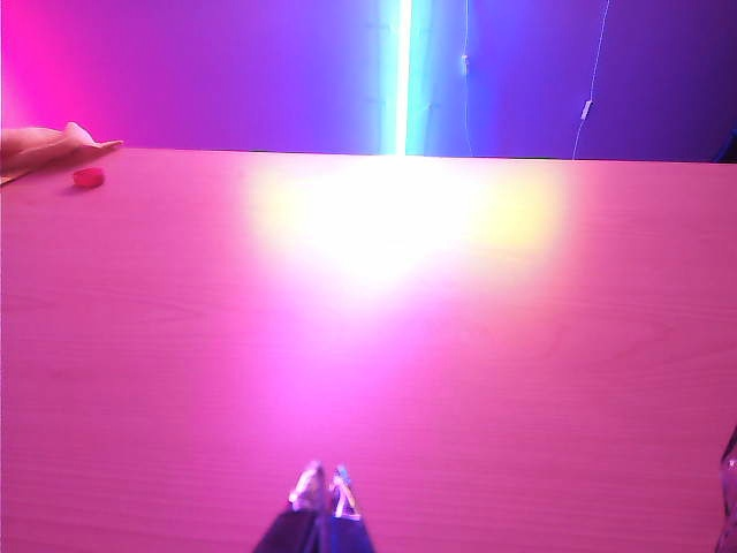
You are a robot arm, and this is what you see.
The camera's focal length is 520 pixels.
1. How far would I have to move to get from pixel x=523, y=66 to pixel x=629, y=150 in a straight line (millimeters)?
471 mm
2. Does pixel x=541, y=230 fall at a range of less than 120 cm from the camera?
yep
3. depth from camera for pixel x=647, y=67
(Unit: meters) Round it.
1.67 m
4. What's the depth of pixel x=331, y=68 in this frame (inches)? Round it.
68 in
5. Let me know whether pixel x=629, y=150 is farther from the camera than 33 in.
yep
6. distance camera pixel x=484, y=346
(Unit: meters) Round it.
0.36 m
